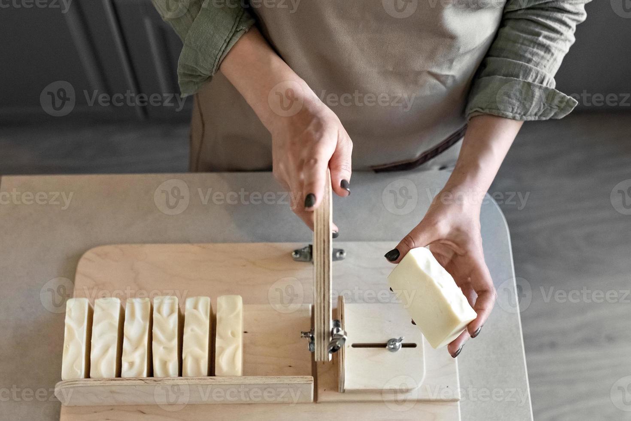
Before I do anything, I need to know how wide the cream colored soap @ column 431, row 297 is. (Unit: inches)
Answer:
1.8 inches.
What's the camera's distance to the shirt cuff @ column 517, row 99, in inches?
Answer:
29.4 inches.
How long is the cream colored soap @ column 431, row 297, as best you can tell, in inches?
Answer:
3.1 inches.
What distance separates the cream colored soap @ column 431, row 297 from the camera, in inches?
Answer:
26.1 inches.
